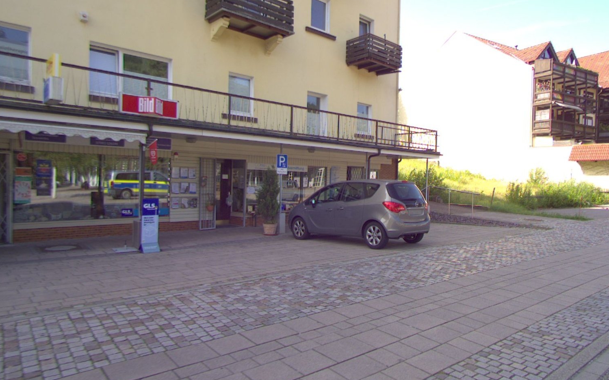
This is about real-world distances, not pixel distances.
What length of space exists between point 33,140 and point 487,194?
25975 mm

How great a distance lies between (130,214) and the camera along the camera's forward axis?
38.3 ft

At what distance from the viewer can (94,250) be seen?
9457 mm

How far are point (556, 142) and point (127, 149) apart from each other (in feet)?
143

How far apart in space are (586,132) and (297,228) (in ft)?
138

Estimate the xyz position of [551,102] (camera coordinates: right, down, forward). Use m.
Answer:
(24.78, -8.41, 38.96)

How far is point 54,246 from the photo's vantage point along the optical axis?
9951 mm

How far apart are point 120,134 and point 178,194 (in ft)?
11.7

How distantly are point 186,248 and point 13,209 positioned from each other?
4.23m

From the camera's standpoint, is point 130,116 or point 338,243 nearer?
point 130,116

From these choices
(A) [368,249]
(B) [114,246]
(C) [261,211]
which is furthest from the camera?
(C) [261,211]

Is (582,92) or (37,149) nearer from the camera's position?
(37,149)

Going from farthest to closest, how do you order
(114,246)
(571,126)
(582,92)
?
(582,92) → (571,126) → (114,246)

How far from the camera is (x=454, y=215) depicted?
16.7 metres

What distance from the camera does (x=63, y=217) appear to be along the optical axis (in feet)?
36.5

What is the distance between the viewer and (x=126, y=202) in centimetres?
1270

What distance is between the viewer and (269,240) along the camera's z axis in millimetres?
10920

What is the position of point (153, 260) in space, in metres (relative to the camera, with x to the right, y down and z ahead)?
(-3.00, 1.35, 8.26)

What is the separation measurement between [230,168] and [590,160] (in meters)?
35.2

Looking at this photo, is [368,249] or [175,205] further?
[175,205]

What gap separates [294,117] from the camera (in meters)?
15.3

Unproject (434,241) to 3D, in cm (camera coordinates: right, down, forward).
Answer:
(334, 129, 1016)

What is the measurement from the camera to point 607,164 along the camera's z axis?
33929 millimetres
